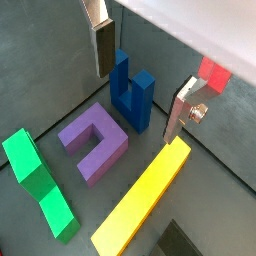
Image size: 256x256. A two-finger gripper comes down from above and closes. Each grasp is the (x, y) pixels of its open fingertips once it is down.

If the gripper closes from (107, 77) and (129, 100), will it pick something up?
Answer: No

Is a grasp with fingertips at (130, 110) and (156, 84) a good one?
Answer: Yes

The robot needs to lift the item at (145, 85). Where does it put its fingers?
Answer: [[127, 107], [156, 84]]

